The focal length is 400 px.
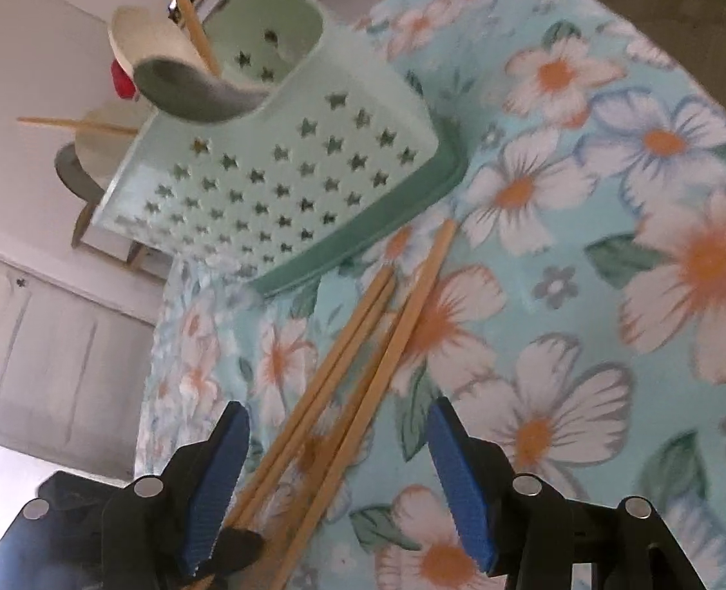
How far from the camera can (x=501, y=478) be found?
0.080 meters

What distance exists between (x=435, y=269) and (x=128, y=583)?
0.170 metres

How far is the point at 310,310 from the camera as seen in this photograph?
0.240 meters

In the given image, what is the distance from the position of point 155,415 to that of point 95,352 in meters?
1.728

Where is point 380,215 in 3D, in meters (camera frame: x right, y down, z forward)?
(0.010, -0.044, 0.215)

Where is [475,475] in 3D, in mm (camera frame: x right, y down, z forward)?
(26, 40, 81)

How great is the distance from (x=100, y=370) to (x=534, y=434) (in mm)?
2067

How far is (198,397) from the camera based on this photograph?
0.295 meters

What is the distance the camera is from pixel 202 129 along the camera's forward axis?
15.3 centimetres

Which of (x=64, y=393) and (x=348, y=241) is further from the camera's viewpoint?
(x=64, y=393)

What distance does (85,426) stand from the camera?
58.81 inches

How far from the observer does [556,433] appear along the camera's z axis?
11.5 centimetres

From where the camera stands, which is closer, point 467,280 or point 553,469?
point 553,469

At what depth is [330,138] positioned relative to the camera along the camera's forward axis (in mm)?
172

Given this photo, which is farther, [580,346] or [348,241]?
[348,241]

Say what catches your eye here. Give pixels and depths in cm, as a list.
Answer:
- basket (276, 172): 18.4 cm
- grey ladle-like spoon (192, 82): 12.1 cm

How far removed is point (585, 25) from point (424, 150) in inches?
5.18

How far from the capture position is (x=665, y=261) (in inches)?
4.22
